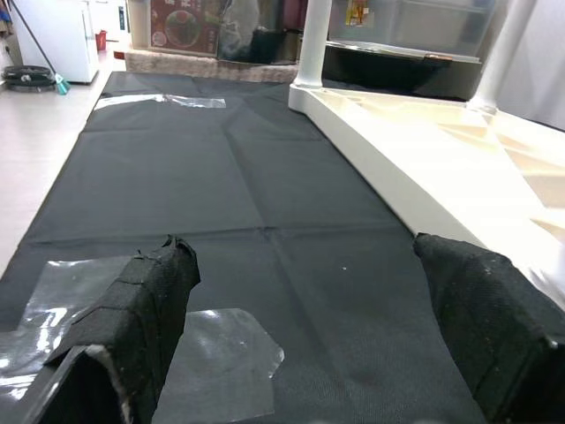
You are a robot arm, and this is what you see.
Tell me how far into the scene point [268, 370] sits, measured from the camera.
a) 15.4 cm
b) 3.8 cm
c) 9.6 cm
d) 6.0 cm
a)
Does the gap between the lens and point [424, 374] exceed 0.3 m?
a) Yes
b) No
b)
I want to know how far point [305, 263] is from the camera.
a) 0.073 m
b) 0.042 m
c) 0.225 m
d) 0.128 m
c)
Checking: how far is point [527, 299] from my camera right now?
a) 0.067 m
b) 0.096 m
a)
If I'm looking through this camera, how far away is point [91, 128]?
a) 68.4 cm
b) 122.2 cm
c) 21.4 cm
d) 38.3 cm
d)
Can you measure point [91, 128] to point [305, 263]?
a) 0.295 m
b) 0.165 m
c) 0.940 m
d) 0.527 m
a)
